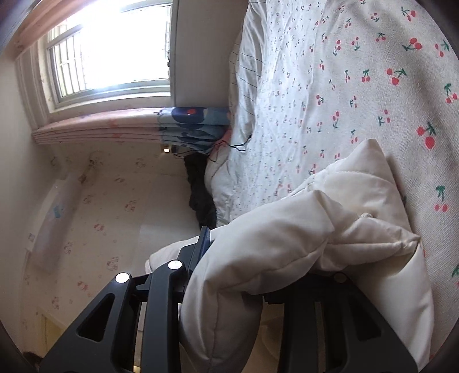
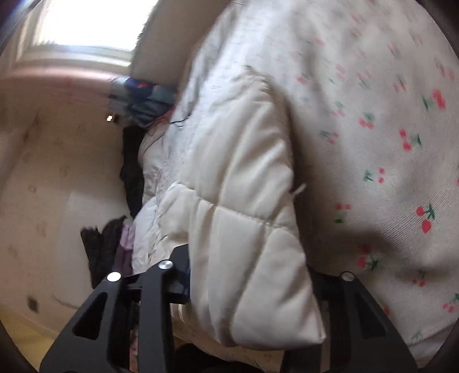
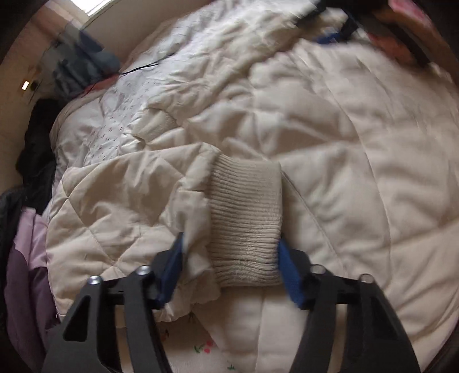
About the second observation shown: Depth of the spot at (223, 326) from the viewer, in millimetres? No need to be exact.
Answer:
63
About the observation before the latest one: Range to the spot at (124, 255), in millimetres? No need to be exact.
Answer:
663
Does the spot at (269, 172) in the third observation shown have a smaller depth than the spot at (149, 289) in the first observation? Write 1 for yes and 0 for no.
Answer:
0
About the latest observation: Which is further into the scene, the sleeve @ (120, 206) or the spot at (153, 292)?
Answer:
sleeve @ (120, 206)
